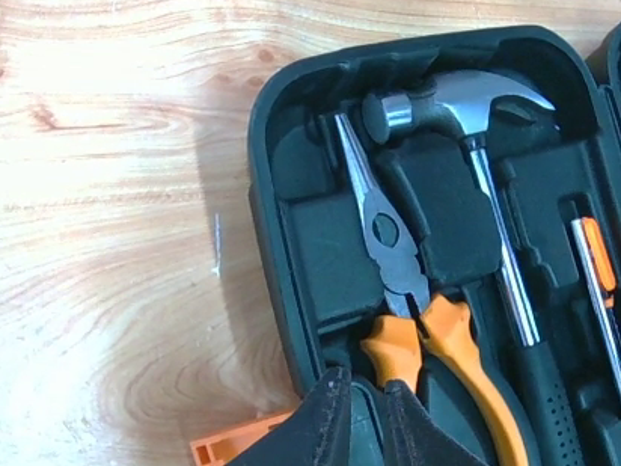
With respect to the gripper, is the hammer located on the left or on the right?
=> right
my fingertips and the black tool case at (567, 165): how far apart (cm)?
=> ~13.5 cm
Determine whether the gripper is lined up with the pliers to a tolerance of 2 cm.
=> no
What's the depth of the pliers in this frame (cm)?
=> ~20.3 cm
